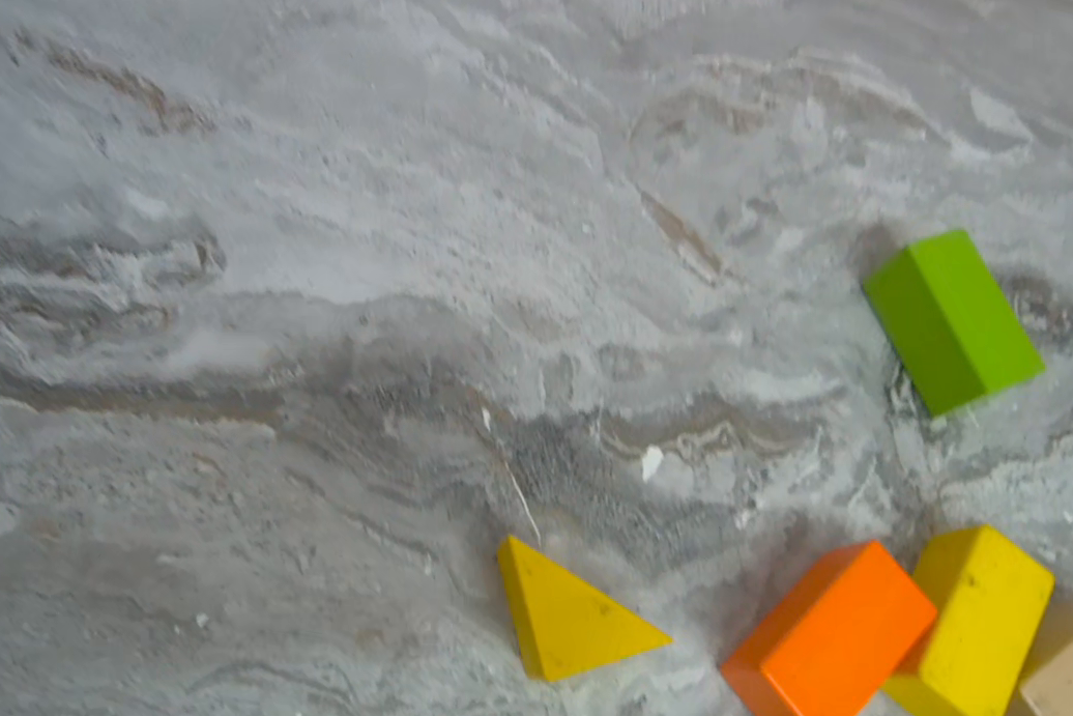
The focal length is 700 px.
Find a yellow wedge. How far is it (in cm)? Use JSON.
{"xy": [564, 618], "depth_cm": 20.1}
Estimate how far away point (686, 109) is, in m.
0.305
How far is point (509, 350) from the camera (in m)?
0.256
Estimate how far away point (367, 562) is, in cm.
22.6
